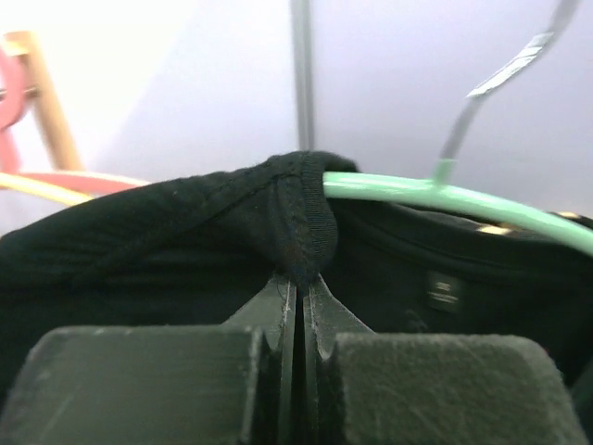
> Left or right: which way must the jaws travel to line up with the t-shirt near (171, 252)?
left
